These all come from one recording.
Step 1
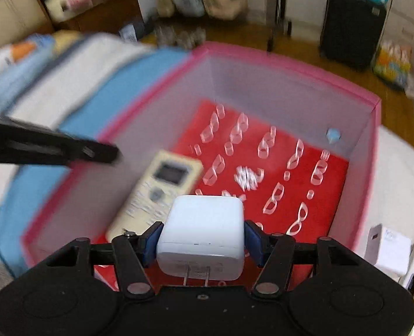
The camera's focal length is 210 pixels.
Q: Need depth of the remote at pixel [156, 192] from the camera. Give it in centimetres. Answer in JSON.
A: {"answer_cm": 23.4}
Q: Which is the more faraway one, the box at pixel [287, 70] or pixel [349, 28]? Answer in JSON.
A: {"answer": "pixel [349, 28]"}
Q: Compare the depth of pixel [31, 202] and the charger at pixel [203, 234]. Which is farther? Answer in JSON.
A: {"answer": "pixel [31, 202]"}
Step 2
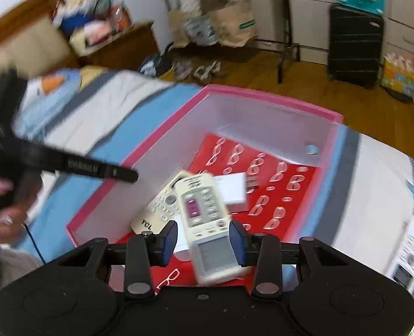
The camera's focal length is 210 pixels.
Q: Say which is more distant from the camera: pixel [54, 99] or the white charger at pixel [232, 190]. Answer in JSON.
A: {"answer": "pixel [54, 99]"}
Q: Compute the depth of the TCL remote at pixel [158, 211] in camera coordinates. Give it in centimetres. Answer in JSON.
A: {"answer_cm": 30.4}
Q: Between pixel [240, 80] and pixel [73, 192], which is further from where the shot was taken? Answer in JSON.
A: {"answer": "pixel [240, 80]"}
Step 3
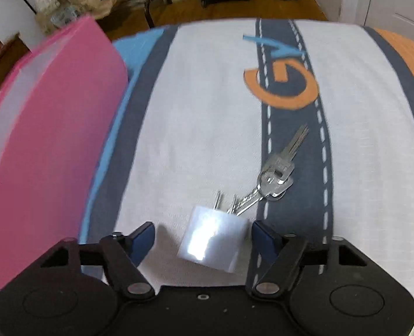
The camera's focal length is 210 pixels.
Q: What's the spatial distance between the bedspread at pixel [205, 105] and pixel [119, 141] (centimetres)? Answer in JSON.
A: {"answer_cm": 9.7}
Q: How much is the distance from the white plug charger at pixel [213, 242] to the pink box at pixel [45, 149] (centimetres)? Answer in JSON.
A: {"answer_cm": 16.2}
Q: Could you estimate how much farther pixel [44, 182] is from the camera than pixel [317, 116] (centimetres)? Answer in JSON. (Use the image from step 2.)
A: {"answer_cm": 19.5}
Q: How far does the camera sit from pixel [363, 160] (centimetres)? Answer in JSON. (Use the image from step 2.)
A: {"answer_cm": 30.7}
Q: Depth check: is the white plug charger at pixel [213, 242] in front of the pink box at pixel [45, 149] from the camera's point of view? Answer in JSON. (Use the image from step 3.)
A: {"answer": true}
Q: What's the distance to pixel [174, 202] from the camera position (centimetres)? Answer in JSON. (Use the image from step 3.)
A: {"answer_cm": 17.5}
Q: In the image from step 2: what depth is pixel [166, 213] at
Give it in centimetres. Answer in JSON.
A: {"answer_cm": 29.7}
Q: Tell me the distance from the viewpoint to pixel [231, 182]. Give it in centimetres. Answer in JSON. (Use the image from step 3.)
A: {"answer_cm": 17.1}
